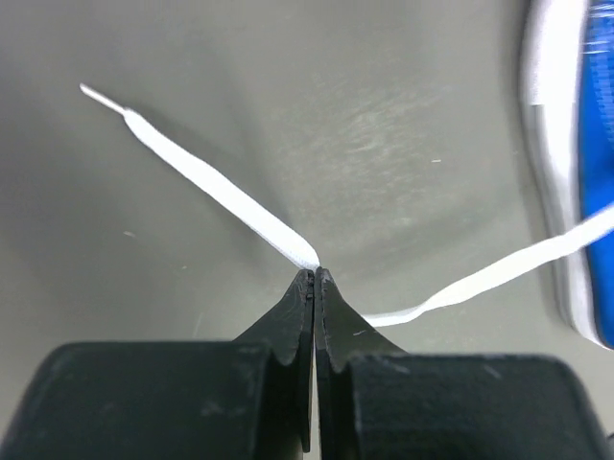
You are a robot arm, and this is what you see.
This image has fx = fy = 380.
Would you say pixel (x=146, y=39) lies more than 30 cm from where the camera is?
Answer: No
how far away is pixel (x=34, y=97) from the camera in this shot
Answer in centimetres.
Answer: Roughly 14.3 cm
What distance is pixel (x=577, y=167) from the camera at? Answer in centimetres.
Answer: Roughly 18.5 cm
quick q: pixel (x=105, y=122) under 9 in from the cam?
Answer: Yes
